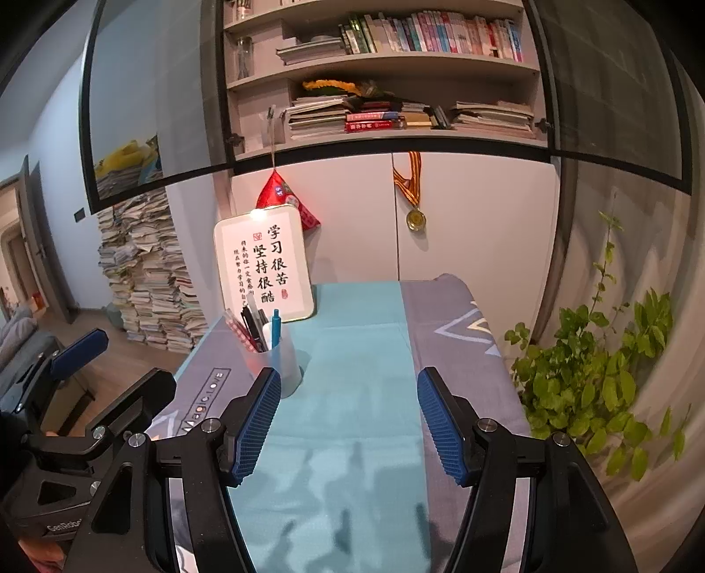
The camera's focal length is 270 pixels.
In this photo, of the surface at 543,334 and the surface at 277,282, the one closer to the camera is the surface at 277,282.
By my estimate, the surface at 336,126 is 70.6 cm from the camera.
From where the picture was taken, the surface at 133,345 is about 139.7 cm away.
The surface at 249,144 sits 78.5 cm from the camera.
Along the camera's viewing axis, the surface at 318,134 is 72.6 cm out.
In this image, the depth of the surface at 452,196 is roughly 71.0 cm.
The distance from the surface at 249,144 to the surface at 133,345 is 152.8 cm.
